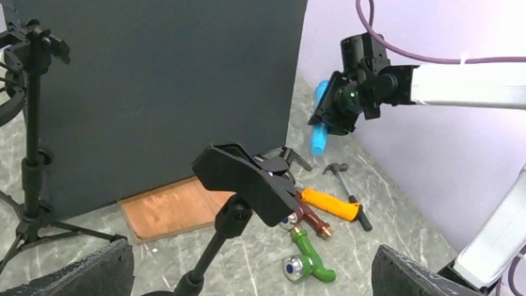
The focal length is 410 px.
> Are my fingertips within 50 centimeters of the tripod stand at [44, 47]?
yes
